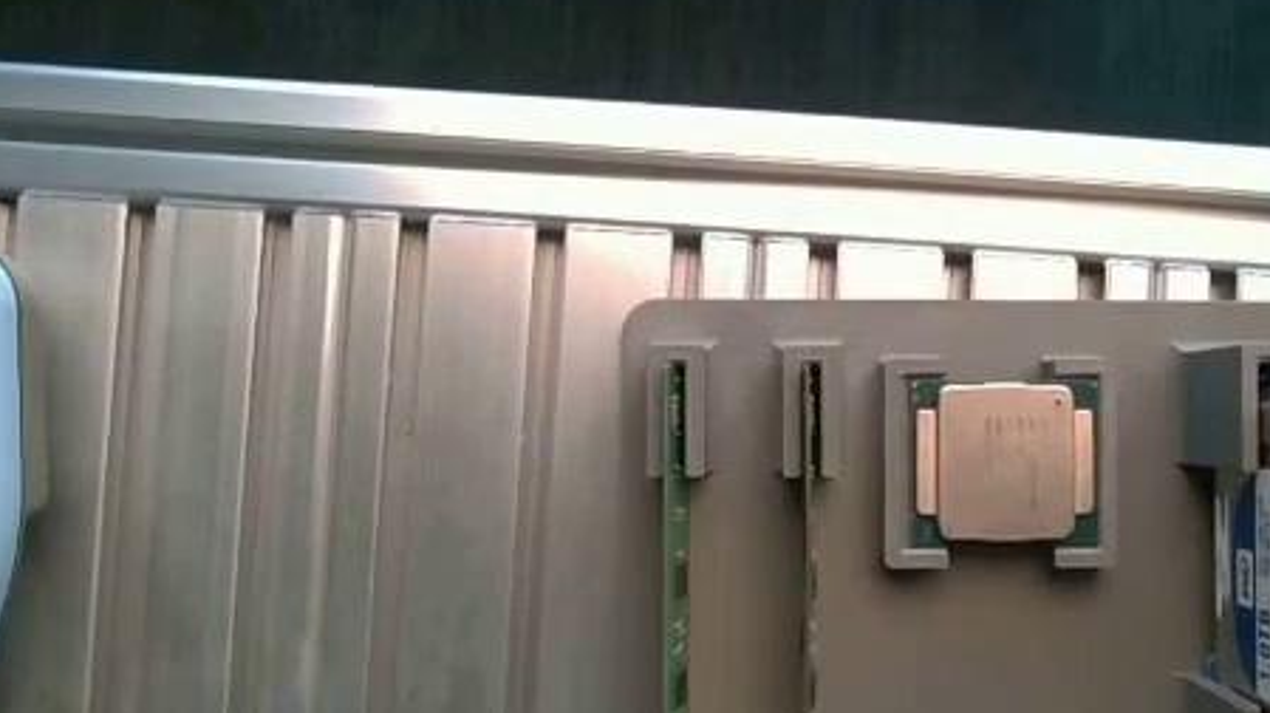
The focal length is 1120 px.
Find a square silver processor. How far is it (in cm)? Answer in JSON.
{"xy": [1002, 431], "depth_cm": 30.6}
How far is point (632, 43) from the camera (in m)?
1.171
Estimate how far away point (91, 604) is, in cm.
31.6
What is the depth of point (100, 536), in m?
0.316
